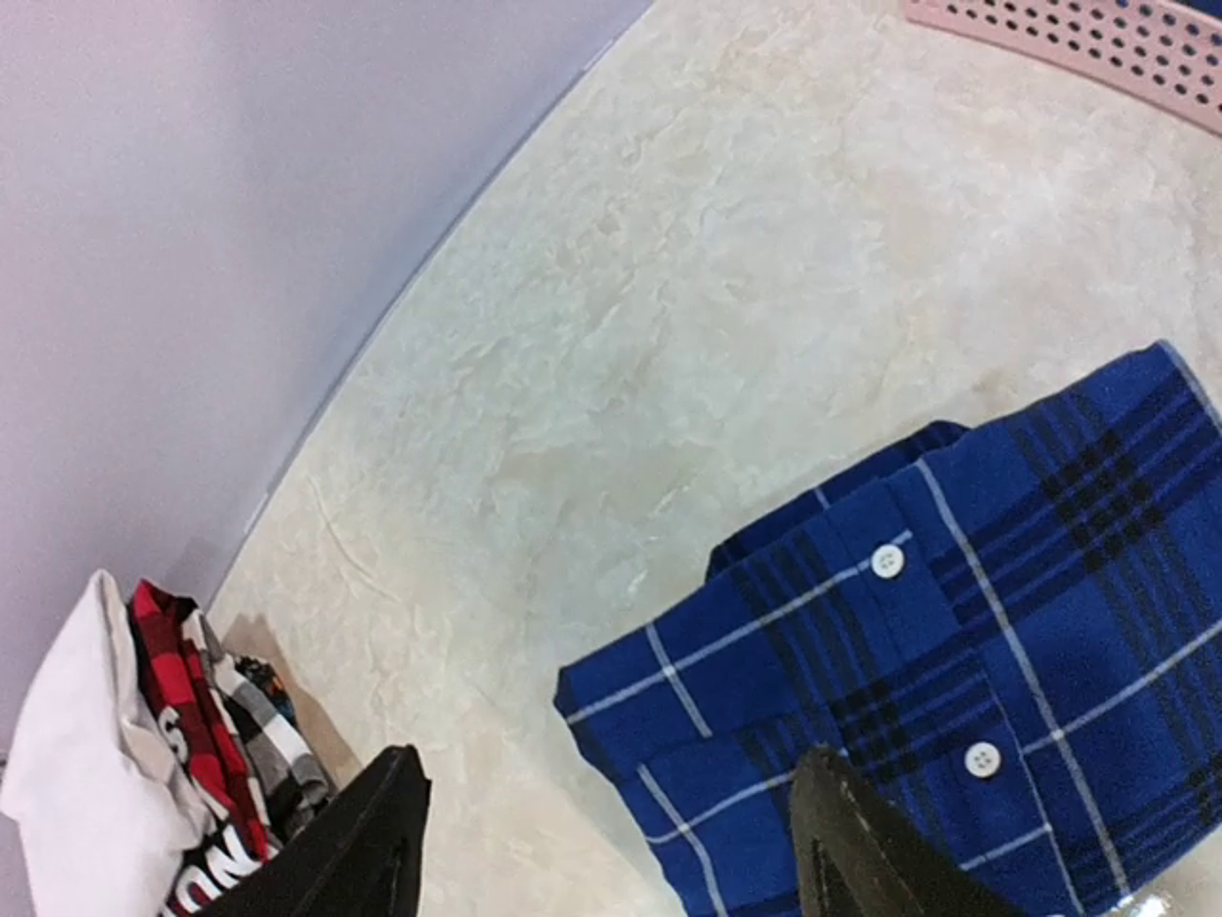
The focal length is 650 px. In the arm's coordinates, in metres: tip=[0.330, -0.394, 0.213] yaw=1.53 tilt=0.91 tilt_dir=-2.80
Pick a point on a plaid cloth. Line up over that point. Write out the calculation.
Plaid cloth: at (1045, 625)
Going straight down, the gripper lands at: (790, 728)
Error right in the image ≈ 0.099 m
Error up in the image ≈ 0.026 m
Image right, in the arm's axes = (cos(yaw), sin(yaw)) = (cos(1.53), sin(1.53)) = (0.041, 0.999)
Image up, in the arm's axes = (-sin(yaw), cos(yaw)) = (-0.999, 0.041)
Move = error right × image right + error up × image up = 0.099 × (0.041, 0.999) + 0.026 × (-0.999, 0.041) = (-0.022, 0.100) m
Goal = tip + move = (0.330, -0.394) + (-0.022, 0.100) = (0.308, -0.294) m
Length of the move = √((-0.022)² + 0.100²) = 0.102 m
Lined up already (within 0.02 m)? 0.102 ≥ 0.02, so no
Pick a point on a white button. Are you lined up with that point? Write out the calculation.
White button: at (982, 759)
Going straight down, the gripper lands at: (790, 728)
Error right in the image ≈ 0.073 m
Error up in the image ≈ -0.018 m
Image right, in the arm's axes = (cos(yaw), sin(yaw)) = (cos(1.53), sin(1.53)) = (0.041, 0.999)
Image up, in the arm's axes = (-sin(yaw), cos(yaw)) = (-0.999, 0.041)
Move = error right × image right + error up × image up = 0.073 × (0.041, 0.999) + (-0.018) × (-0.999, 0.041) = (0.021, 0.072) m
Goal = tip + move = (0.330, -0.394) + (0.021, 0.072) = (0.351, -0.322) m
Length of the move = √(0.021² + 0.072²) = 0.075 m
Lined up (within 0.02 m)? 0.075 ≥ 0.02, so no
